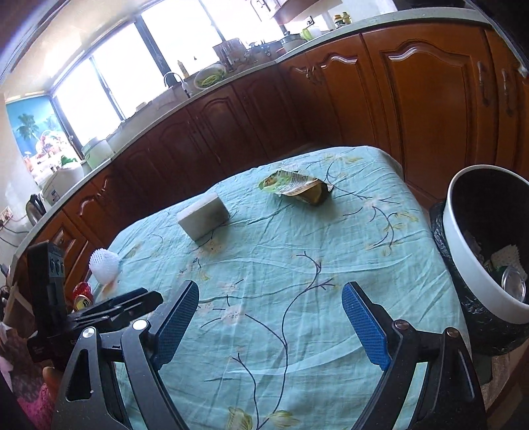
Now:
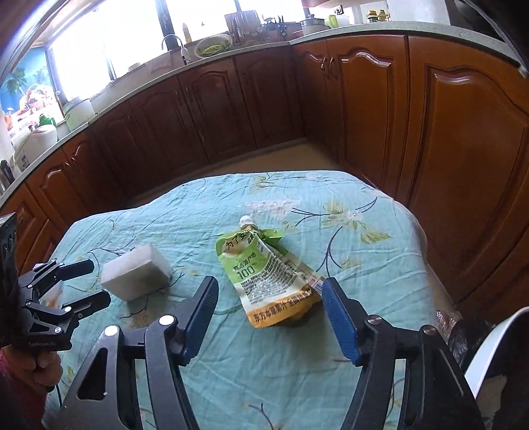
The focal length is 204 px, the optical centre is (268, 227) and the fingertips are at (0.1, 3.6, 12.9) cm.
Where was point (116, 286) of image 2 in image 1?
[190, 223]
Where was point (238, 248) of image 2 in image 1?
[273, 181]
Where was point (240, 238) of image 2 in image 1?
[273, 176]
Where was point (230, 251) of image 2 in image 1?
[269, 184]
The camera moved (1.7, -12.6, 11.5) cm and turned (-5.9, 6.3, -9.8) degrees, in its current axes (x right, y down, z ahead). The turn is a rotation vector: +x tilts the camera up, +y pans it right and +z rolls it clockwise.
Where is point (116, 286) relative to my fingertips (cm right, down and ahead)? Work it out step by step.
Match in image 1: (190, 223)
Lens distortion: too large to triangulate
Depth: about 17.0 cm
Right of the camera: about -16.6 cm
Down from the camera: about 6.5 cm
From the fingertips = (right, down, depth) - fingertips = (-16.6, 6.5, 17.0) - (0.1, 3.6, 12.9) = (-16.7, 2.9, 4.1) cm
Would the fingertips close on that exact spot? no
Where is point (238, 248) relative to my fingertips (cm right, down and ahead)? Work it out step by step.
Match in image 1: (273, 181)
Lens distortion: small
Without the rotation = (273, 181) rotated by (5.9, -6.3, 9.8) degrees = (260, 158)
Shift in y = 158 - 248 = -90 px
Pixels from centre = 158 - 227 = -69 px
Depth = (focal length * move down - pixels from centre * move ahead) / shift = (204 * (-12.6) - (-69) * 11.5) / (-90) = (-2570.4 - (-793.5)) / (-90) = -1776.9 / (-90) = 19.7 cm
Right of the camera = (x - centre x) * depth / focal length = (238 - 268) * 19.7 / 204 = -2.9 cm
Down from the camera = (y - centre y) * depth / focal length = (248 - 227) * 19.7 / 204 = 2.0 cm
From the fingertips = (right, down, depth) - fingertips = (-2.9, 2.0, 19.7) - (0.1, 3.6, 12.9) = (-3.0, -1.6, 6.8) cm
Would the fingertips close on that exact spot? no
